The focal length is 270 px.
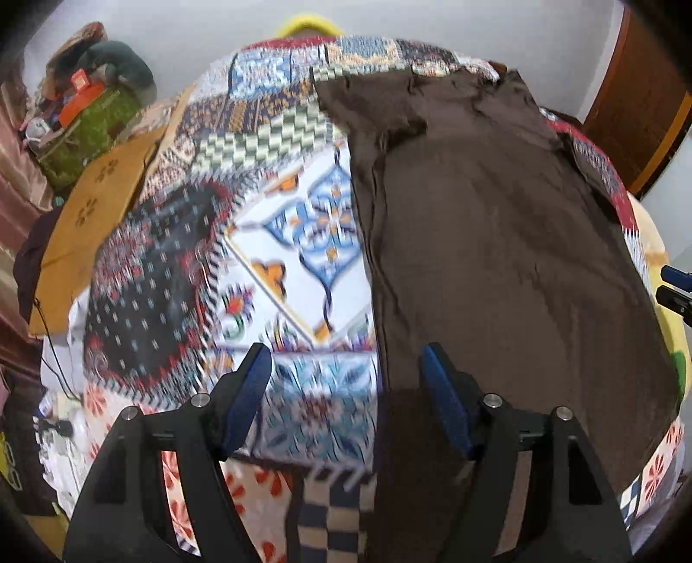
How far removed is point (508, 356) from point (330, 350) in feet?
0.328

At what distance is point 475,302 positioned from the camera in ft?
0.444

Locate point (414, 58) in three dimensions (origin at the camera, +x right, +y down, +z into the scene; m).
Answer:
(0.156, -0.512, 0.443)

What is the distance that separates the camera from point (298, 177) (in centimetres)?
23.1

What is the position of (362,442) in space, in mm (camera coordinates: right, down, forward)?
(7, 78, 111)

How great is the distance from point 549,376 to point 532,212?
0.458 feet

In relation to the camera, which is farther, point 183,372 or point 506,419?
point 183,372

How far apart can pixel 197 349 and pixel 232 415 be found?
0.133 meters

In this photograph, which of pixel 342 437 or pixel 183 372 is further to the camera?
pixel 183 372

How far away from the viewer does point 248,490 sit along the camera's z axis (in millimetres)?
105

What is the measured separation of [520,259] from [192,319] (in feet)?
0.819

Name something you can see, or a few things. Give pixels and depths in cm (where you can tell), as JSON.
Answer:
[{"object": "dark brown garment", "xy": [498, 243], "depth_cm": 16.0}, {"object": "patchwork bedspread", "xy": [277, 243], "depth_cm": 20.3}, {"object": "wooden door", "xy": [640, 100]}, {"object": "brown cardboard sheet", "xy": [95, 208]}]

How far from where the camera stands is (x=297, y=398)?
0.447ft

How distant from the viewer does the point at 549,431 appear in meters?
0.055

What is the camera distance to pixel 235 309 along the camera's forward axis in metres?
0.182

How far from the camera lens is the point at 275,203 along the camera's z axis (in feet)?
0.723

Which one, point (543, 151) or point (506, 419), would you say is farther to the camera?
point (543, 151)

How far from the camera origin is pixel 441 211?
0.175m
